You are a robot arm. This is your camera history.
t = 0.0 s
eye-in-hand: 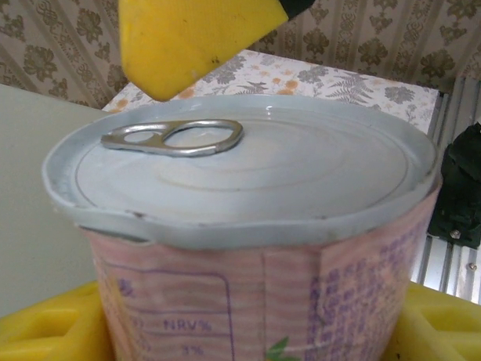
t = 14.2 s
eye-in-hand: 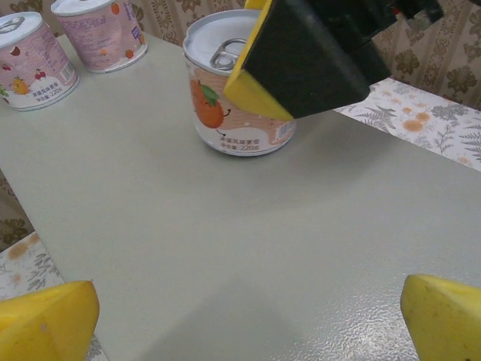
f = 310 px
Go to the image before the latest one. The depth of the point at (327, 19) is 71.1 cm.
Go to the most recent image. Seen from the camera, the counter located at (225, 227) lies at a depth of 17.8 cm.
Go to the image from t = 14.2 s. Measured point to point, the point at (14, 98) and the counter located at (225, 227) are 25.8 cm apart.
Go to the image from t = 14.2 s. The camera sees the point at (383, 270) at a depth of 14.7 cm.
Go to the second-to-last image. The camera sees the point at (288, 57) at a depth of 84.9 cm.
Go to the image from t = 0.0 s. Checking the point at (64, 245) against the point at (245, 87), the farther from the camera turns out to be the point at (245, 87).
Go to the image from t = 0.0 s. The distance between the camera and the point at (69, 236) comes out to 14.5 cm.
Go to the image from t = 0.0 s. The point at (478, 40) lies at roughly 59.6 cm from the camera.
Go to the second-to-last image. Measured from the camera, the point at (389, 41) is 68.1 cm away.
